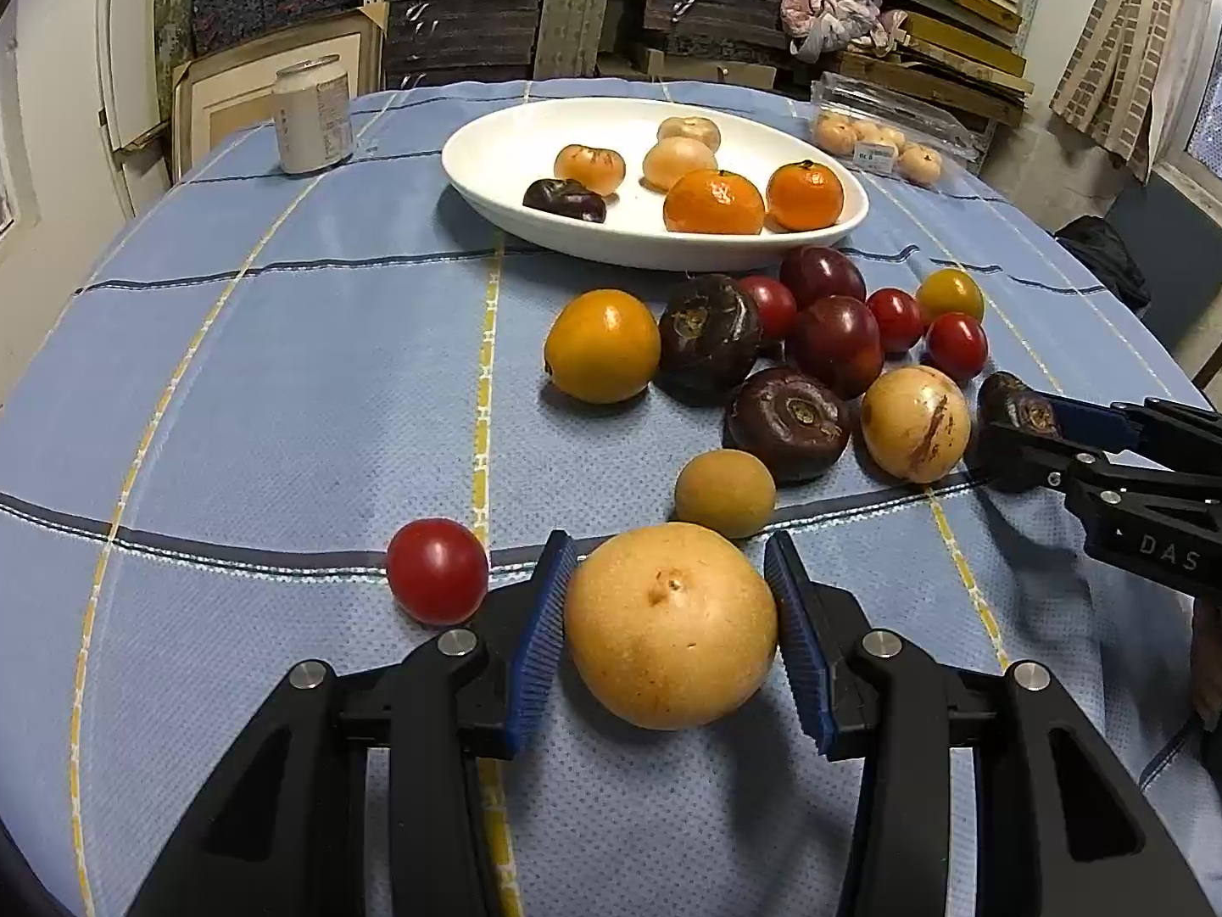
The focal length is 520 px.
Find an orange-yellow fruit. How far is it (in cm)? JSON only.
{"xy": [602, 345], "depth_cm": 16.4}
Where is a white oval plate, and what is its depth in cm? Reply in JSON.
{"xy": [500, 148], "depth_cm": 30.0}
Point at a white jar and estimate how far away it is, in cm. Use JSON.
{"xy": [314, 119], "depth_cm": 27.4}
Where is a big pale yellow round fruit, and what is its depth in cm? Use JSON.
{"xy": [670, 632], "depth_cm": 8.9}
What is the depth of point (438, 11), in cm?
90.0
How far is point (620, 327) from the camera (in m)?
0.166
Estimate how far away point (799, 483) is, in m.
0.175
